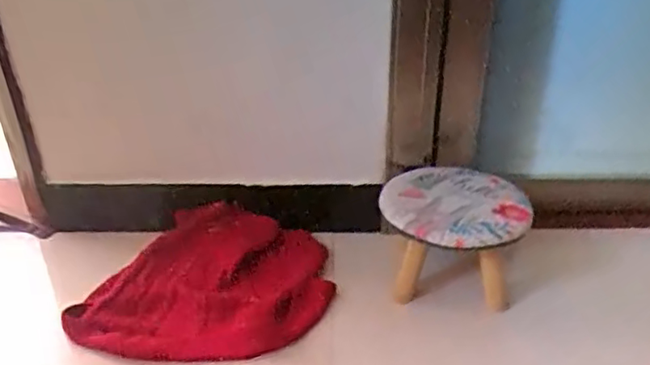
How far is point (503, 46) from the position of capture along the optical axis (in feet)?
3.661

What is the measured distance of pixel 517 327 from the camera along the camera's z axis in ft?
3.316

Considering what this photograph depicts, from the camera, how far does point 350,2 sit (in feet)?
1.968

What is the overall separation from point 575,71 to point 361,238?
1.803ft

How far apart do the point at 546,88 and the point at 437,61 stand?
310 mm

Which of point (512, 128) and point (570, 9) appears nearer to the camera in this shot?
point (570, 9)

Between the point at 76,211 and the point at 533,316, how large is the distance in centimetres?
98.5

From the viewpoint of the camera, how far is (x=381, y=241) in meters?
1.211

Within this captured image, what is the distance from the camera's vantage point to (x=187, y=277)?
3.382 ft

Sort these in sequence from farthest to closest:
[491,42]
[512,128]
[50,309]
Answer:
[50,309], [512,128], [491,42]

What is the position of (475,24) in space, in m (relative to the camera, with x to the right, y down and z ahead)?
(0.269, -0.282, 1.052)

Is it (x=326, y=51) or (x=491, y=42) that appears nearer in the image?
(x=326, y=51)

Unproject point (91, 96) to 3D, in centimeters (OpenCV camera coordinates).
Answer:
(-38.0, -14.0, 96.1)

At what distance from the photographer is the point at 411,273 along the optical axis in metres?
1.047

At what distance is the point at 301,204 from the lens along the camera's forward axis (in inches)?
46.80

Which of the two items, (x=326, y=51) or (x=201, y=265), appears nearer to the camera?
(x=326, y=51)

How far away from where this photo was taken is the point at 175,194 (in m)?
1.222

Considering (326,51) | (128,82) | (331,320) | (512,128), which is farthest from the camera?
(512,128)

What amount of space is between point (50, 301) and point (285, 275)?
2.386ft

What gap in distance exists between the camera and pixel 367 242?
1214 mm

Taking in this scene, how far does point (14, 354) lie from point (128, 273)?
0.770 meters

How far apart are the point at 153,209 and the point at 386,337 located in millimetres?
574

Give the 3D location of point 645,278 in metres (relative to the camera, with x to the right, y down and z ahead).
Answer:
(0.529, 0.158, 0.973)
